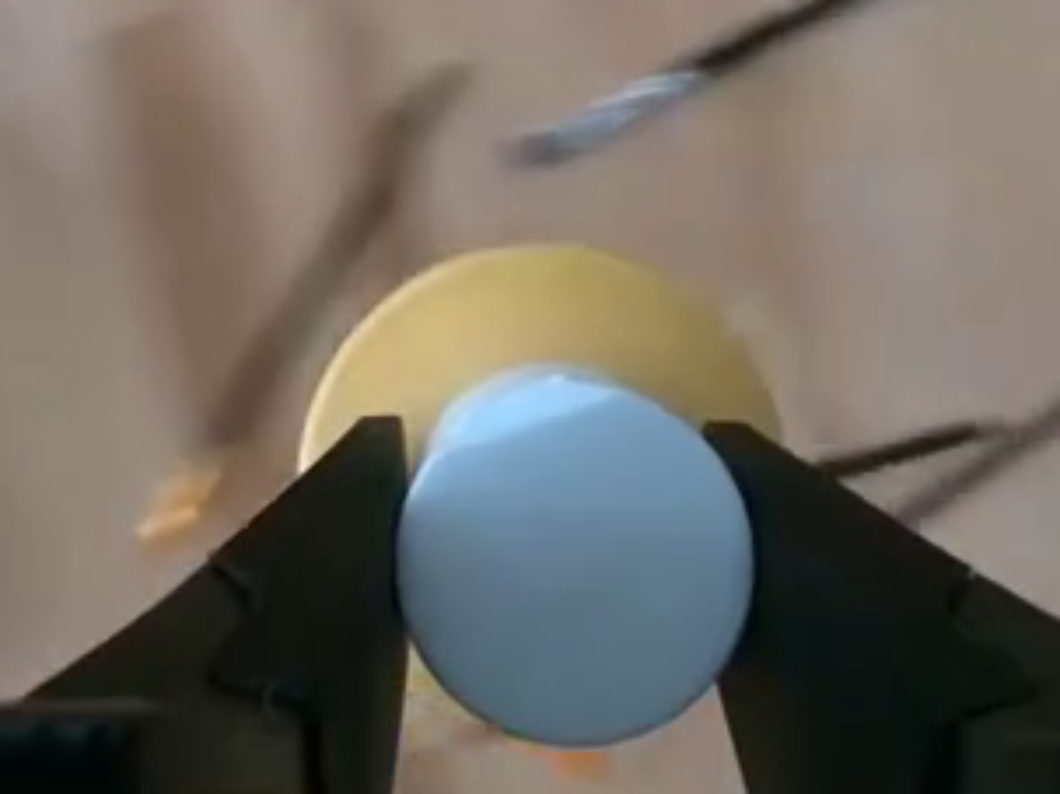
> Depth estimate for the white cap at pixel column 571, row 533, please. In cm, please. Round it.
9 cm
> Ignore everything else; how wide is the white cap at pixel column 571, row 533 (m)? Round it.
0.03 m
